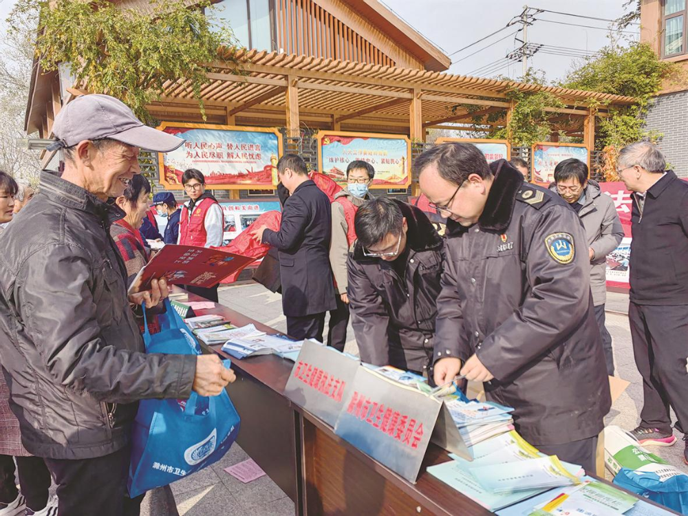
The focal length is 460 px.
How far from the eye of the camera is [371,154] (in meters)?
9.34

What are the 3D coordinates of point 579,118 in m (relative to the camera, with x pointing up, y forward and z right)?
(3.96, 13.09, 6.70)

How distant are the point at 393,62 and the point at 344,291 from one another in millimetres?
9870

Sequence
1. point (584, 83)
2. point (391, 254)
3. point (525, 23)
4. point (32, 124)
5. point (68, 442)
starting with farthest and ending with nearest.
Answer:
1. point (525, 23)
2. point (32, 124)
3. point (584, 83)
4. point (391, 254)
5. point (68, 442)

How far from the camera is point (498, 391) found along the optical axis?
1.63 metres

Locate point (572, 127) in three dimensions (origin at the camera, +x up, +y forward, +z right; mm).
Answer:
(3886, 13734, 6818)

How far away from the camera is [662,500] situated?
5.43ft

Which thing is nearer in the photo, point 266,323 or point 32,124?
point 266,323

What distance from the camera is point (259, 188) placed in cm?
867

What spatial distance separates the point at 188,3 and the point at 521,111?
737 cm

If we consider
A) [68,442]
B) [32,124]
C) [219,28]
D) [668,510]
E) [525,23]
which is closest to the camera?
[668,510]

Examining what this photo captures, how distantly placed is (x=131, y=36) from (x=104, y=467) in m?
6.87

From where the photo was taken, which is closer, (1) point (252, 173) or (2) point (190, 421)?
(2) point (190, 421)

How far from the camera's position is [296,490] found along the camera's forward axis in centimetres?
184

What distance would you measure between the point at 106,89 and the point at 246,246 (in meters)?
4.73

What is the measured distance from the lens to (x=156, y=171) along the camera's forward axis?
24.4 feet

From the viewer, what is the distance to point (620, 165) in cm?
277

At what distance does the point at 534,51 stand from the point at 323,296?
31.5 meters

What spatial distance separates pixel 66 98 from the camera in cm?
953

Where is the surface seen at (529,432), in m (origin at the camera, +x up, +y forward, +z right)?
(-0.59, 1.55, 0.63)

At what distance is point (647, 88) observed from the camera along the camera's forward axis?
12352 millimetres

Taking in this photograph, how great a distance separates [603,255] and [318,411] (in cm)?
253

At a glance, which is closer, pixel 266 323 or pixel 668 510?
pixel 668 510
